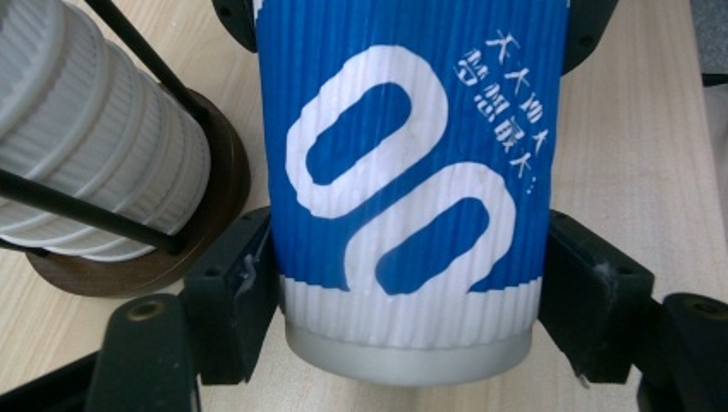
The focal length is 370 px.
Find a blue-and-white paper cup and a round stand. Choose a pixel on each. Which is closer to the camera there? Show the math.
Blue-and-white paper cup: at (411, 83), depth: about 5.1 cm
Round stand: at (86, 278), depth: about 15.9 cm
Depths: 5.1 < 15.9
Answer: blue-and-white paper cup
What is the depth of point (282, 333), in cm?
15.1
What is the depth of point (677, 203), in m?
0.149
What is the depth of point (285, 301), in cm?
7.3
